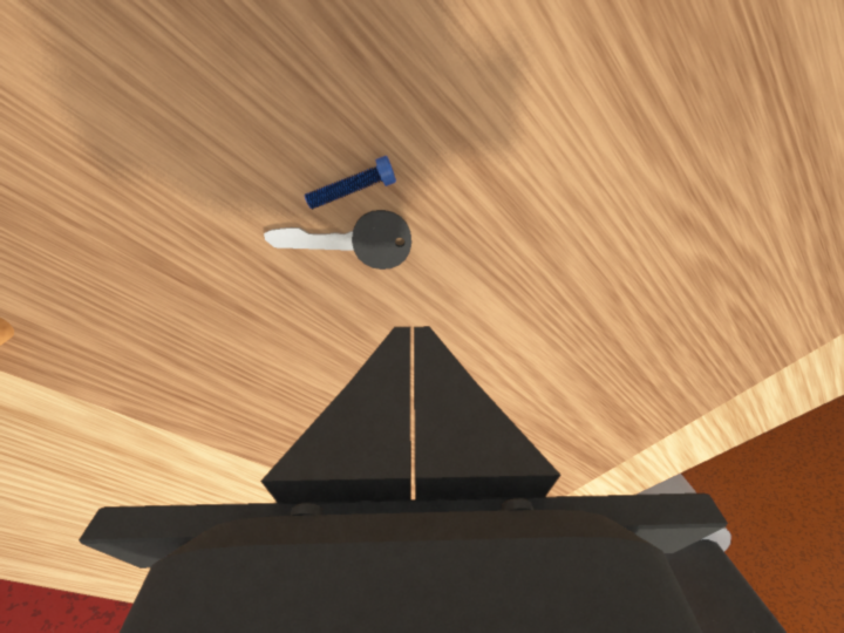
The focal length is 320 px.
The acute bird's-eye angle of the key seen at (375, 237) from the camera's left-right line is 5°.
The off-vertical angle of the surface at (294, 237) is 90°.
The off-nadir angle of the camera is 32°.
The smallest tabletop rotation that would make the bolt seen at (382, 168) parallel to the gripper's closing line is 20°.
